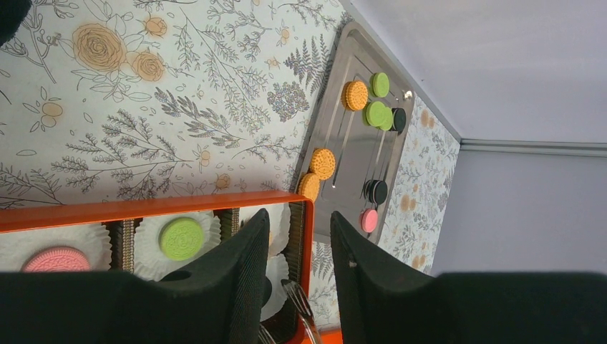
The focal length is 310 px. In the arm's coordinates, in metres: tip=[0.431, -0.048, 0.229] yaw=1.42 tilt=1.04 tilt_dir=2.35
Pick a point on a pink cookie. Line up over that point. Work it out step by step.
Pink cookie: pixel (57, 259)
Spot straight below the gripper: (144, 176)
Offset right in the image ≈ -0.073 m
Offset up in the image ≈ -0.063 m
Image right, in the arm's axes = (cos(yaw), sin(yaw)) = (cos(1.42), sin(1.42)) = (0.150, 0.989)
Image up, in the arm's axes = (-sin(yaw), cos(yaw)) = (-0.989, 0.150)
Move = offset right × image right + offset up × image up = -0.073 × (0.150, 0.989) + (-0.063) × (-0.989, 0.150) = (0.051, -0.082) m
Target = tip + move = (0.431, -0.048) + (0.051, -0.082) = (0.482, -0.130) m
Length of the move = √(0.051² + (-0.082)²) = 0.097 m
Lined up to begin with (within 0.02 m)? 0.097 ≥ 0.02, so no
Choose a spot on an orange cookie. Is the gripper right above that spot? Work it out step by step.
Orange cookie: pixel (323, 158)
Spot straight below the gripper: (144, 176)
Offset right in the image ≈ 0.246 m
Offset up in the image ≈ 0.010 m
Image right, in the arm's axes = (cos(yaw), sin(yaw)) = (cos(1.42), sin(1.42)) = (0.150, 0.989)
Image up, in the arm's axes = (-sin(yaw), cos(yaw)) = (-0.989, 0.150)
Move = offset right × image right + offset up × image up = 0.246 × (0.150, 0.989) + 0.010 × (-0.989, 0.150) = (0.027, 0.245) m
Target = tip + move = (0.431, -0.048) + (0.027, 0.245) = (0.458, 0.197) m
Length of the move = √(0.027² + 0.245²) = 0.246 m
Lined up (within 0.02 m)? 0.246 ≥ 0.02, so no
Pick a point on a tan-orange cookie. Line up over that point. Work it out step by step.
Tan-orange cookie: pixel (357, 92)
Spot straight below the gripper: (144, 176)
Offset right in the image ≈ 0.324 m
Offset up in the image ≈ 0.115 m
Image right, in the arm's axes = (cos(yaw), sin(yaw)) = (cos(1.42), sin(1.42)) = (0.150, 0.989)
Image up, in the arm's axes = (-sin(yaw), cos(yaw)) = (-0.989, 0.150)
Move = offset right × image right + offset up × image up = 0.324 × (0.150, 0.989) + 0.115 × (-0.989, 0.150) = (-0.065, 0.338) m
Target = tip + move = (0.431, -0.048) + (-0.065, 0.338) = (0.366, 0.290) m
Length of the move = √((-0.065)² + 0.338²) = 0.344 m
Lined up to begin with (within 0.02 m)? 0.344 ≥ 0.02, so no
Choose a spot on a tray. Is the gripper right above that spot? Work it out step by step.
Tray: pixel (365, 147)
Spot straight below the gripper: (144, 176)
Offset right in the image ≈ 0.372 m
Offset up in the image ≈ 0.025 m
Image right, in the arm's axes = (cos(yaw), sin(yaw)) = (cos(1.42), sin(1.42)) = (0.150, 0.989)
Image up, in the arm's axes = (-sin(yaw), cos(yaw)) = (-0.989, 0.150)
Move = offset right × image right + offset up × image up = 0.372 × (0.150, 0.989) + 0.025 × (-0.989, 0.150) = (0.031, 0.372) m
Target = tip + move = (0.431, -0.048) + (0.031, 0.372) = (0.462, 0.324) m
Length of the move = √(0.031² + 0.372²) = 0.373 m
Lined up (within 0.02 m)? 0.373 ≥ 0.02, so no
